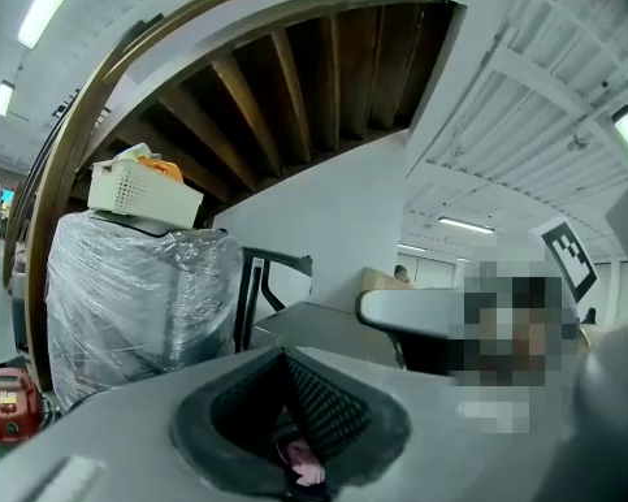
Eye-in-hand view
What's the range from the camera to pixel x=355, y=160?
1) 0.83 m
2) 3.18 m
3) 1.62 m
3) 1.62 m
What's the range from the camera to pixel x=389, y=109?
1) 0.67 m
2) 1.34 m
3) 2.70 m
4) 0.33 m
2) 1.34 m
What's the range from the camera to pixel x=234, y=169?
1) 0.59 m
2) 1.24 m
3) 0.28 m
2) 1.24 m
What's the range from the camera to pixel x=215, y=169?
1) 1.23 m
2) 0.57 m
1) 1.23 m
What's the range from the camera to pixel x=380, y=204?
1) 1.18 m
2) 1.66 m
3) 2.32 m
2) 1.66 m
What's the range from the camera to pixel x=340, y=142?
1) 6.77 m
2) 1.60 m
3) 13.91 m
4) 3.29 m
2) 1.60 m
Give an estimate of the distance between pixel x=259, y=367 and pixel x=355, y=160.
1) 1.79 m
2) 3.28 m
1) 1.79 m
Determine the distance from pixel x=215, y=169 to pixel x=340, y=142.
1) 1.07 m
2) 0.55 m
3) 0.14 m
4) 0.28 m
1) 1.07 m
